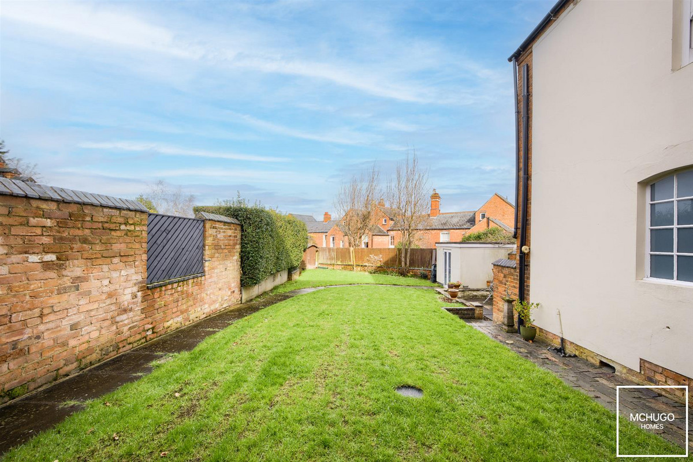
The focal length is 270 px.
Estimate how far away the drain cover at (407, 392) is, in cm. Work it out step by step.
Edges: (395, 389), (423, 393)
Physical span ≈ 36.1 cm
Span in pixels = √((423 − 395)² + (393 − 389)²) = 28 px
Depth = focal length × physical span ÷ span in pixels = 270 × 36.1 ÷ 28 = 348.1 cm
